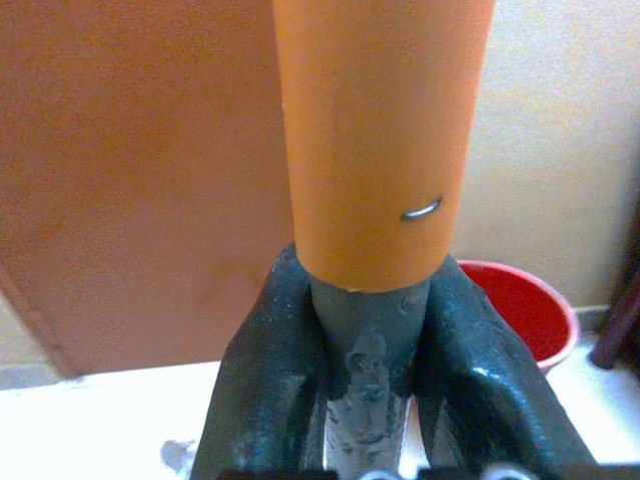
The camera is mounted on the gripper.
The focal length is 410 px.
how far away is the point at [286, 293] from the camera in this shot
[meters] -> ~0.069m
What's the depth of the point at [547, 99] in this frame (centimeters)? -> ~69.2cm
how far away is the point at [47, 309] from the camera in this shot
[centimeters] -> ~90.3cm
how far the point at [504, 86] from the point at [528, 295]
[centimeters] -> ~40.2cm
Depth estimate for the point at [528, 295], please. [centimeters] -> ~80.5cm
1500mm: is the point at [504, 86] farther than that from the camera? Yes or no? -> no
